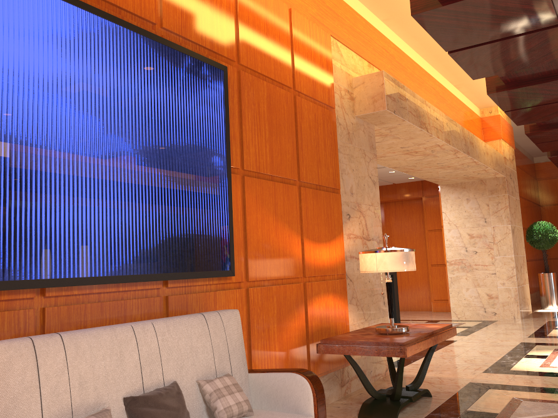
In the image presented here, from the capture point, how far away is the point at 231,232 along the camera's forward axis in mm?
3704

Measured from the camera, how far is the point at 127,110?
303cm

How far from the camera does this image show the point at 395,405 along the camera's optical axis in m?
4.28

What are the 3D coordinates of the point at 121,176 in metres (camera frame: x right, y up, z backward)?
(-0.84, 0.17, -2.95)

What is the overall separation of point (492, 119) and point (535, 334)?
14.9ft

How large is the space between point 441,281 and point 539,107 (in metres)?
5.72

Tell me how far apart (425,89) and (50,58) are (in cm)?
643

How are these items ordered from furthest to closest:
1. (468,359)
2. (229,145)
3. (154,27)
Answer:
(468,359), (229,145), (154,27)

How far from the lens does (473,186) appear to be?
11161 millimetres

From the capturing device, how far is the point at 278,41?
4580 mm

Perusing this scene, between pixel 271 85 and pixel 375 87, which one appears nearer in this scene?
pixel 271 85

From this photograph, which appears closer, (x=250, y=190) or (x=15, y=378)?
(x=15, y=378)

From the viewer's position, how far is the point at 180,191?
3329 mm

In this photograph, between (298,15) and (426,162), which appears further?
(426,162)

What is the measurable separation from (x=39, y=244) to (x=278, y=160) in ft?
7.34

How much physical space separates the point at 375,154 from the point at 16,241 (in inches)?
176

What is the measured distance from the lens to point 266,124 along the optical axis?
14.1 ft

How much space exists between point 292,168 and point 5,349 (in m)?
2.83

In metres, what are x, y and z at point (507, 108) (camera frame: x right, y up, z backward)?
(3.26, 1.44, -7.89)

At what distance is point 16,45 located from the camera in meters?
2.50

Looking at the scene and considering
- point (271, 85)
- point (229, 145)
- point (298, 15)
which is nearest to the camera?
point (229, 145)

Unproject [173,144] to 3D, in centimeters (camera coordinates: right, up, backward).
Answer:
(-63, 39, -332)

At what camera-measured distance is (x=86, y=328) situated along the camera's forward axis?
2505 mm
